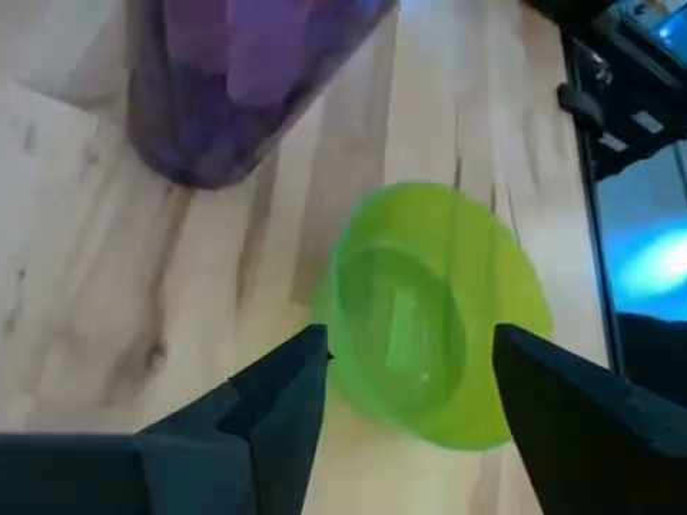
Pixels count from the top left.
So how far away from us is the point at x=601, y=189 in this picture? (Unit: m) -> About 0.413 m
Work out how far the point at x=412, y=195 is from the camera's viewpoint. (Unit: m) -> About 0.232 m
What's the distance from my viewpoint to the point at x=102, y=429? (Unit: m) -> About 0.164 m
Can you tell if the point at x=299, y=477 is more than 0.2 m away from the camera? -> No
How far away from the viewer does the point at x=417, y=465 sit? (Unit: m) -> About 0.222 m
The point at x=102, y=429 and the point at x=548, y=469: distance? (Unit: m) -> About 0.153 m
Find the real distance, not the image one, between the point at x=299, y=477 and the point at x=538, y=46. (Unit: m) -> About 0.484 m
